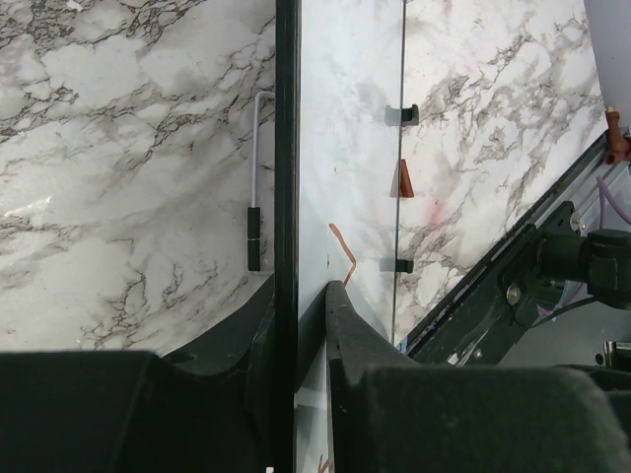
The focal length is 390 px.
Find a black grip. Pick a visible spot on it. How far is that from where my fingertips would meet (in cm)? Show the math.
Where the fingertips would meet: pixel (301, 289), depth: about 14.9 cm
Black grip: pixel (252, 211), depth: about 32.0 cm
Forward = object depth - fingertip depth = 32.0 - 14.9 = 17.1 cm
Right of the fingertips: about -4.8 cm
Down from the fingertips: about -4.3 cm
Total distance = sqrt(forward^2 + right^2 + down^2) = sqrt(17.1^2 + (-4.8)^2 + (-4.3)^2) = 18.3 cm
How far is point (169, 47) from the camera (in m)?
0.282
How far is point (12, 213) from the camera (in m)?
0.244
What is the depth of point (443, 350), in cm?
47.4
